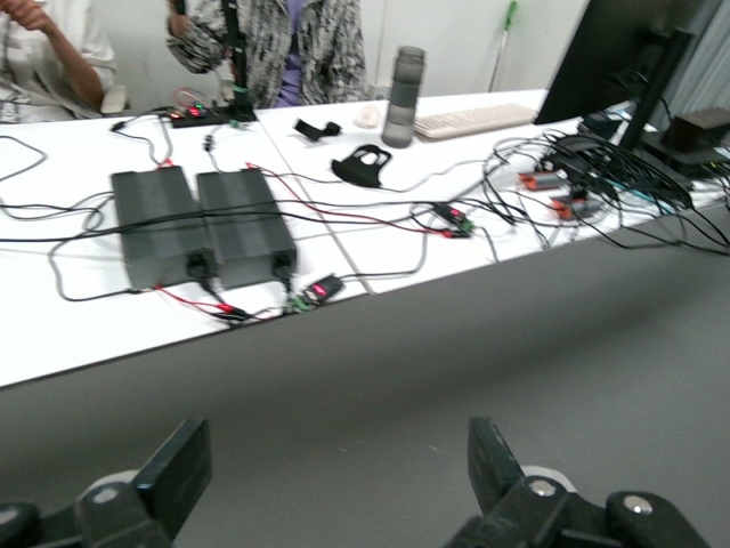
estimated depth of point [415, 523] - 44.6 centimeters
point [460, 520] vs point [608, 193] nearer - point [460, 520]
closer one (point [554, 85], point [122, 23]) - point [554, 85]
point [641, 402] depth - 58.9 centimeters
